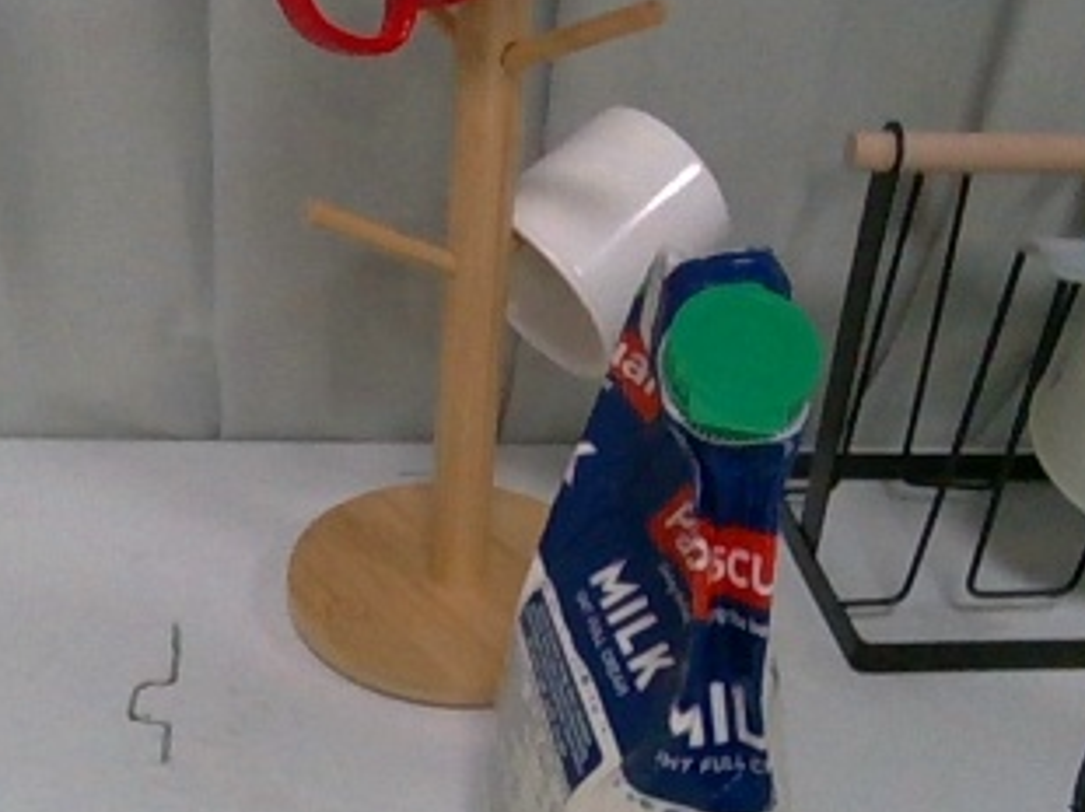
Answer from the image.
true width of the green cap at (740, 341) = 31 mm
